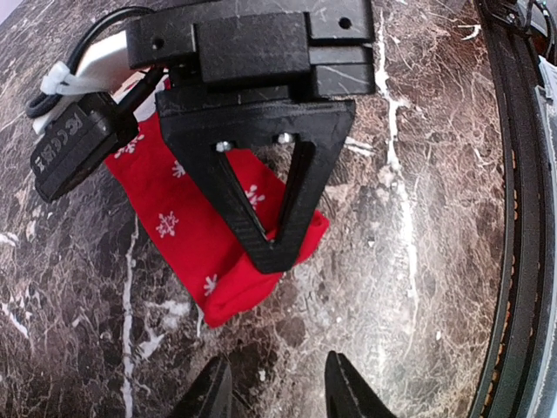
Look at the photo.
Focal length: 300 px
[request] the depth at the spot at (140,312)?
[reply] 15.8 cm.
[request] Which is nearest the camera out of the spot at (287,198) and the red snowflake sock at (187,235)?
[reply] The spot at (287,198).
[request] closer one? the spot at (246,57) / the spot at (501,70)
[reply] The spot at (246,57).
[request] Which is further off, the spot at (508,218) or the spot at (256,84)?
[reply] The spot at (508,218).
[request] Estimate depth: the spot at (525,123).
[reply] 19.3 cm.
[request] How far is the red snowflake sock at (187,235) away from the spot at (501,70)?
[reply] 31.8 cm.
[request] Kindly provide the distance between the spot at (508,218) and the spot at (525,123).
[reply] 10.5 cm.
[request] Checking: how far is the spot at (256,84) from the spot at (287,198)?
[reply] 5.3 cm.
